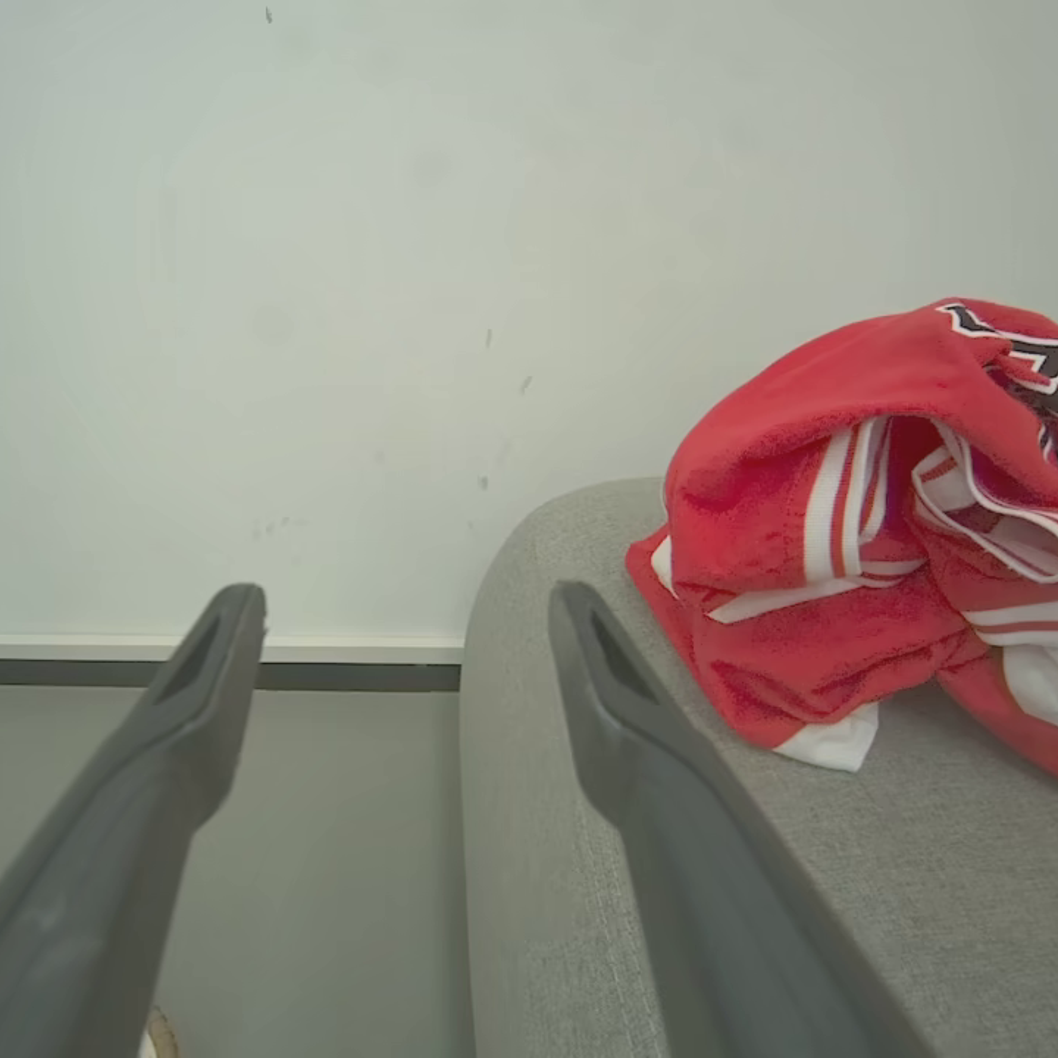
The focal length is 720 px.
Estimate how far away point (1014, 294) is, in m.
0.512
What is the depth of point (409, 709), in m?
0.749
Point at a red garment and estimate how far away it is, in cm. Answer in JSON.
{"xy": [969, 512], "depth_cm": 22.8}
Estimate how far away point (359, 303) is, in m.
0.536
